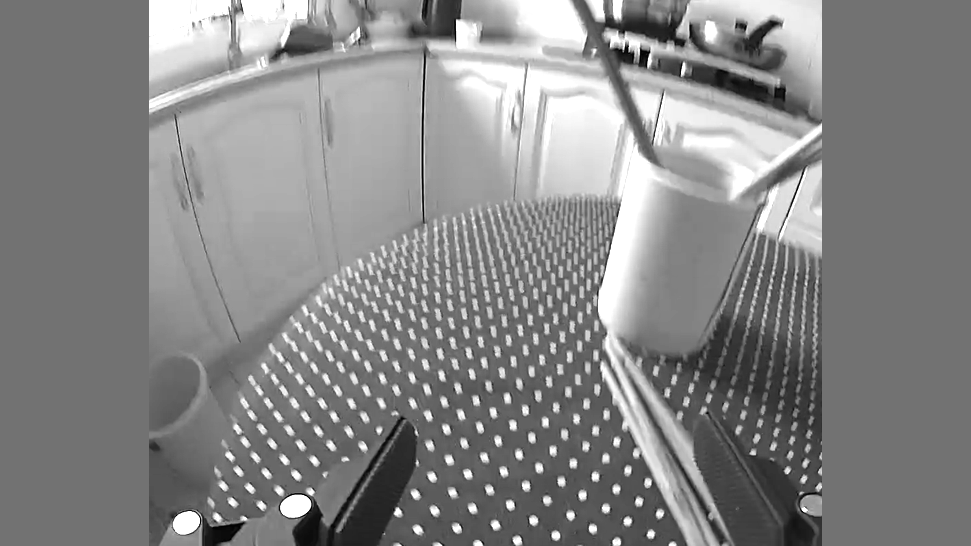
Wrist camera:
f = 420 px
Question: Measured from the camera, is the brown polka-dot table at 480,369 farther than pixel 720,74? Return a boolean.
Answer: false

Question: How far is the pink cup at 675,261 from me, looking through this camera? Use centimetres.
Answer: 20.8cm or so.

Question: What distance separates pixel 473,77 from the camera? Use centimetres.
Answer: Roughly 127.0cm.

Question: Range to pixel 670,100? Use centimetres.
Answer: 95.6cm.

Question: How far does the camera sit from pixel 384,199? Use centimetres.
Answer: 147.0cm from the camera.

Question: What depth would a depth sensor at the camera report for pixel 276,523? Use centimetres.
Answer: 6.4cm, roughly.

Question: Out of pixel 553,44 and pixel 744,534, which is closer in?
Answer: The closer one is pixel 744,534.

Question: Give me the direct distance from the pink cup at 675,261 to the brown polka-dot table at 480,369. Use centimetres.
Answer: Approximately 12.2cm.

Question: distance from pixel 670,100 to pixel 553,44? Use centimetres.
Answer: 86.7cm or so.

